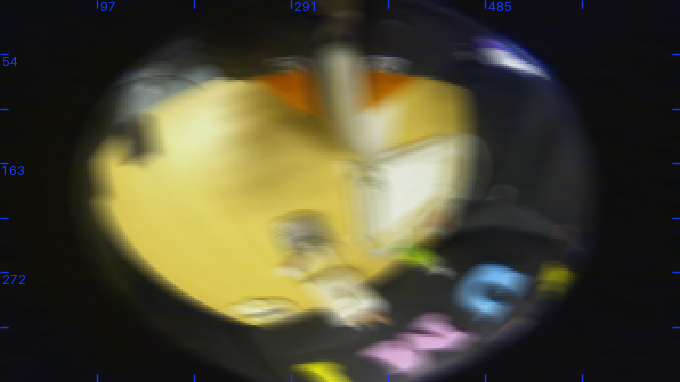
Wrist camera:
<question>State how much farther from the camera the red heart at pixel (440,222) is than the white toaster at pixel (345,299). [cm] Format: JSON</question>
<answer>{"answer_cm": 31.2}</answer>
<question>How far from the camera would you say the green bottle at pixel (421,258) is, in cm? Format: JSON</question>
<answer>{"answer_cm": 45.3}</answer>
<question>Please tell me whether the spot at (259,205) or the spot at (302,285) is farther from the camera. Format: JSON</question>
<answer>{"answer": "spot at (302,285)"}</answer>
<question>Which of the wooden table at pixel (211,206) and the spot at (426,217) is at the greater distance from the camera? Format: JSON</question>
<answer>{"answer": "spot at (426,217)"}</answer>
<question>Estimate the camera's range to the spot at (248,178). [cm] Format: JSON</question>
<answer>{"answer_cm": 23.0}</answer>
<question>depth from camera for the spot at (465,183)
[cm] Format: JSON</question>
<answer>{"answer_cm": 89.2}</answer>
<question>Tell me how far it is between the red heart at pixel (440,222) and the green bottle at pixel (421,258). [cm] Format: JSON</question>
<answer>{"answer_cm": 26.7}</answer>
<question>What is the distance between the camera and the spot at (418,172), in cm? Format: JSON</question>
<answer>{"answer_cm": 41.5}</answer>
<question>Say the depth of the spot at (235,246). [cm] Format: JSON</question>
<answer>{"answer_cm": 25.5}</answer>
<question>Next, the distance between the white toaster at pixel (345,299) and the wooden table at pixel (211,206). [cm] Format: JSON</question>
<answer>{"answer_cm": 35.9}</answer>
